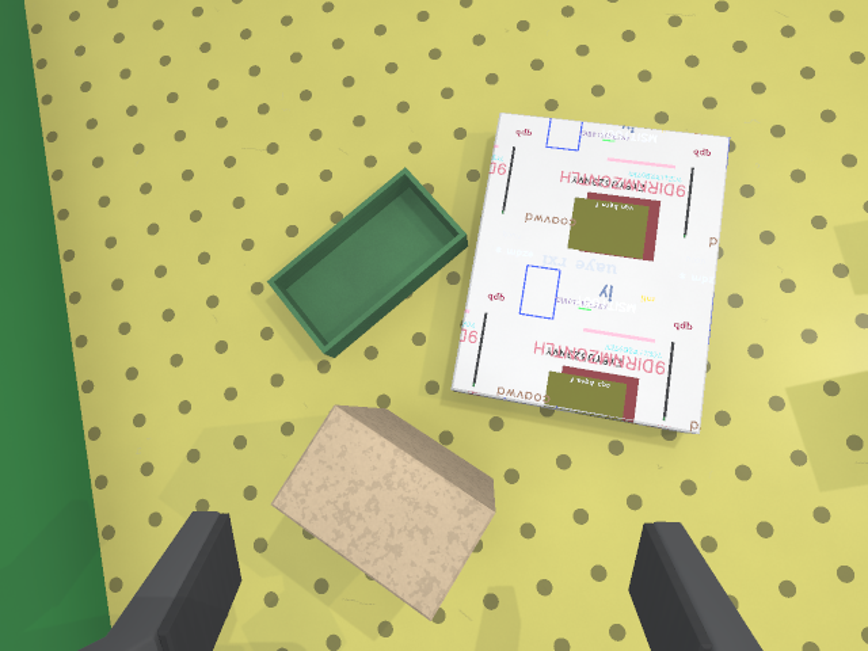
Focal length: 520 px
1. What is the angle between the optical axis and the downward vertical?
11 deg.
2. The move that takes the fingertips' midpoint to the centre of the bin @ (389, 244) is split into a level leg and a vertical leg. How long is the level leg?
10.2 centimetres.
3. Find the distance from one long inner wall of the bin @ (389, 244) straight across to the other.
3.6 centimetres.
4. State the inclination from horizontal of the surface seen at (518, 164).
0 deg.
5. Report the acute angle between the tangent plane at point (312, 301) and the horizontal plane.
0 deg.
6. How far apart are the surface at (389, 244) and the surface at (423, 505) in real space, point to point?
12.6 centimetres.
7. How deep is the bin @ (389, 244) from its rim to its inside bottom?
1.3 centimetres.
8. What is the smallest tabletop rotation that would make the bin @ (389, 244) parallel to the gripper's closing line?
41 deg.
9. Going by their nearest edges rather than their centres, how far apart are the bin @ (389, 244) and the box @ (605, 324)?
0.5 centimetres.
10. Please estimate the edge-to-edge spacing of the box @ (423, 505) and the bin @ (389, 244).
3.2 centimetres.
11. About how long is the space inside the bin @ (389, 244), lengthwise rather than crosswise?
7.2 centimetres.
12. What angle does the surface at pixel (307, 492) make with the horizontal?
0 deg.
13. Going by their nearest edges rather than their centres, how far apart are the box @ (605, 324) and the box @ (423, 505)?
2.1 centimetres.
